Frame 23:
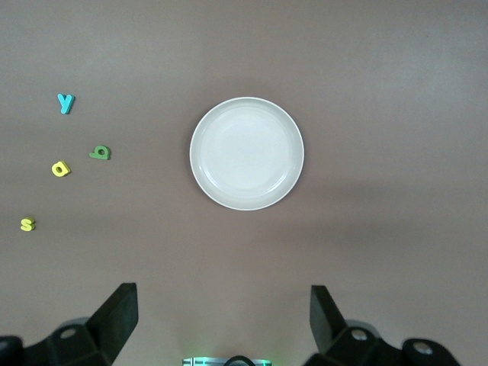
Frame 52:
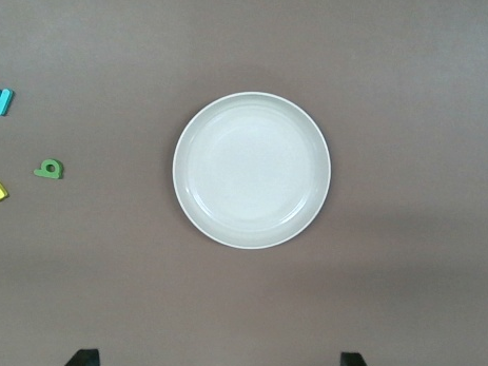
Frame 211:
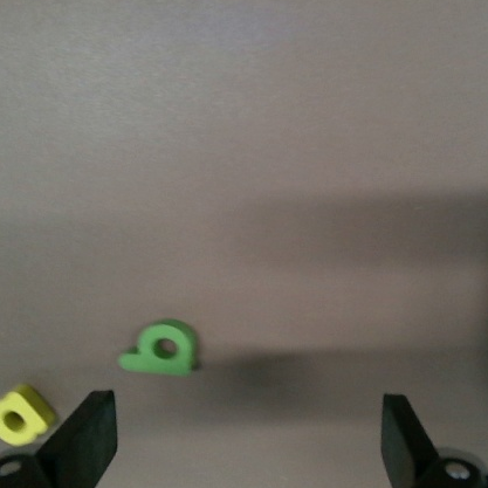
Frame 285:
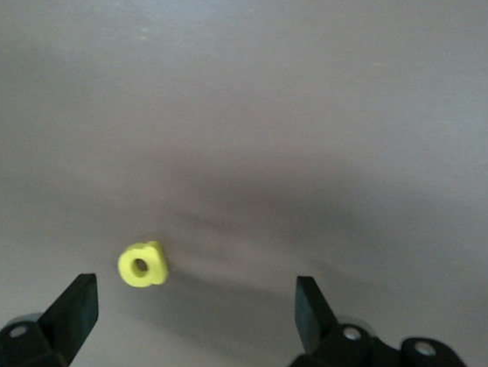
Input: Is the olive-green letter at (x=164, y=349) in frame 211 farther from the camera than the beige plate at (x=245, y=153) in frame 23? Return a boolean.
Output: False
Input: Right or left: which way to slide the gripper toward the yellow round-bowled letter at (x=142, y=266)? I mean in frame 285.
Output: Left.
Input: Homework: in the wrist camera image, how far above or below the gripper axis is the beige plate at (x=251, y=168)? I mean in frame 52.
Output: Up by 0.07 metres.
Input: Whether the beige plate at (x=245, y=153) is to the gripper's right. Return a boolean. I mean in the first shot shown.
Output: True
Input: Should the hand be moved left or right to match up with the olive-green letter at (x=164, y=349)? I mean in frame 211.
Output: Left.
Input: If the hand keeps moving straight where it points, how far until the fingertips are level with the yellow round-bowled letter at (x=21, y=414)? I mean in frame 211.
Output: Roughly 0.04 metres.
